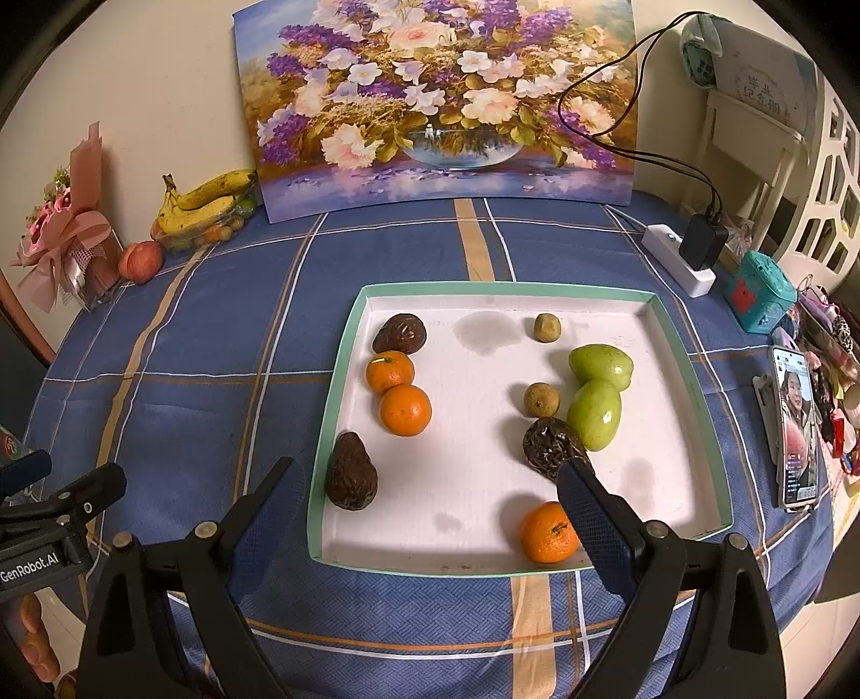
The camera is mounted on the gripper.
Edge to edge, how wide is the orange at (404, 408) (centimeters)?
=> 3.4
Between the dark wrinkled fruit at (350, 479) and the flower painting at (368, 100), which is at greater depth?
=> flower painting
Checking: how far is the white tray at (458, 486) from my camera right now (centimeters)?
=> 20.8
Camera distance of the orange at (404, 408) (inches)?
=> 8.4
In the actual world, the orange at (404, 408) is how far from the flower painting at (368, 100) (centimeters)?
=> 40.6
